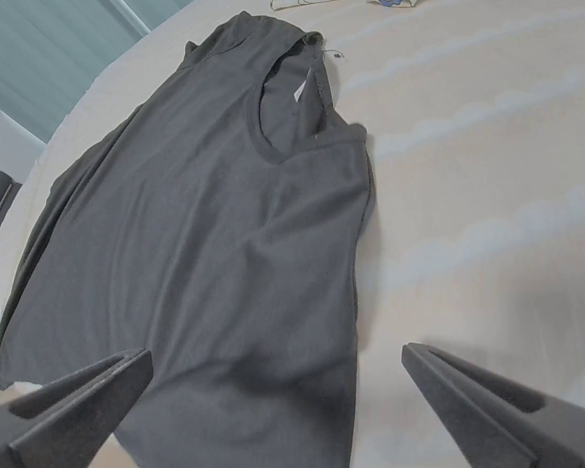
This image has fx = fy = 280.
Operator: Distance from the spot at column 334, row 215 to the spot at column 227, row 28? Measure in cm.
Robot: I get 41.4 cm.
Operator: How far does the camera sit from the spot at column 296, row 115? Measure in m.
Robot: Its depth is about 0.208 m.
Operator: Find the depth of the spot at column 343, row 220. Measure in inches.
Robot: Looks like 5.8 in.
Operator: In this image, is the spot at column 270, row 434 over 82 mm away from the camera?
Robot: Yep
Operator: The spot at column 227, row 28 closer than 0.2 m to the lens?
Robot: Nope
